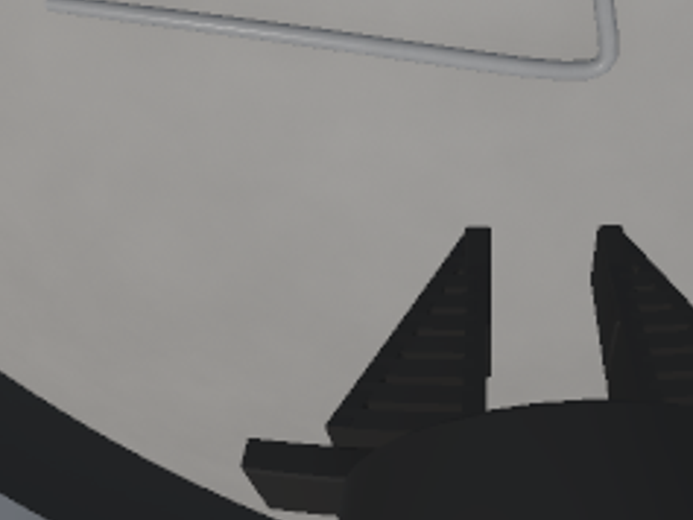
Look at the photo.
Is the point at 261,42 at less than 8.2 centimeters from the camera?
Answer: No
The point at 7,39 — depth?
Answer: About 20.0 centimeters.
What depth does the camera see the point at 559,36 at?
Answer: The depth is 16.2 centimeters.
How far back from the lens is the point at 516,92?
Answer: Around 17.7 centimeters.
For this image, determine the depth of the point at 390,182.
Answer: 20.9 centimeters or so.
